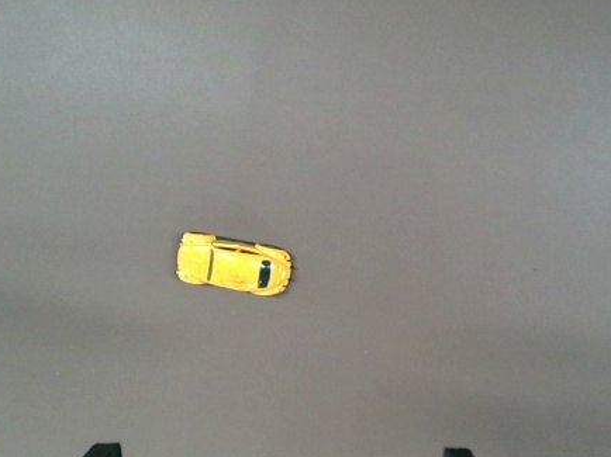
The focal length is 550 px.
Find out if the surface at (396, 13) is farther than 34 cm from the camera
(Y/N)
Y
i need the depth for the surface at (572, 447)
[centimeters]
51.0 cm
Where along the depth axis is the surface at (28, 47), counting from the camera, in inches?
20.7 in
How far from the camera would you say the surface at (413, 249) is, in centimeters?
50.8 cm
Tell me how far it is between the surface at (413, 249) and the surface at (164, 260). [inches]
9.4 in
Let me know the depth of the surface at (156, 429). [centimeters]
55.2 cm
